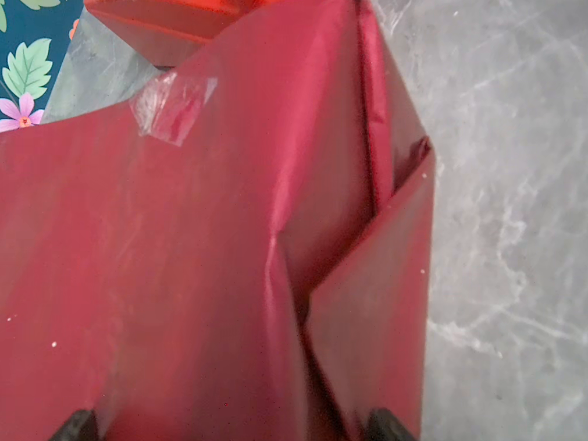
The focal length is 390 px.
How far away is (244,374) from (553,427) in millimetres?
88

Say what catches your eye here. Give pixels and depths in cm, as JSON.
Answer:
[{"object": "folded paper", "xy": [182, 251], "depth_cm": 8.7}]

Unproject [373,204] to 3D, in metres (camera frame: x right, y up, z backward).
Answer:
(0.017, 0.004, -0.094)

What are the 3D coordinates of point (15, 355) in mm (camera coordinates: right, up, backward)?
(-95, -43, -121)

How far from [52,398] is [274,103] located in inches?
3.91

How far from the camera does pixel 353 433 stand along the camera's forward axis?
8.0 centimetres

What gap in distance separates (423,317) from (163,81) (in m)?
0.105

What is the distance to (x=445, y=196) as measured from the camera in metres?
0.142

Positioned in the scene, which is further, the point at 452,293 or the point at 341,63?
the point at 452,293

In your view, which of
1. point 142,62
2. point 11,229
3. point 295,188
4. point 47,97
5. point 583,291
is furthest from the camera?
point 47,97

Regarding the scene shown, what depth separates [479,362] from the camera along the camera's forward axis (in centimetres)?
12.2

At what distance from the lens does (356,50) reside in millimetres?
91

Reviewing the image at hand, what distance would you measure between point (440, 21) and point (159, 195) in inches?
5.13

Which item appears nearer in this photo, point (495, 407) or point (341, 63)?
point (341, 63)

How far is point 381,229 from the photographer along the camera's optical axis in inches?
3.65

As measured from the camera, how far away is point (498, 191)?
0.133m

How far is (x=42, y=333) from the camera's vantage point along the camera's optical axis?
0.117 meters

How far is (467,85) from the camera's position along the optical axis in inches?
5.87
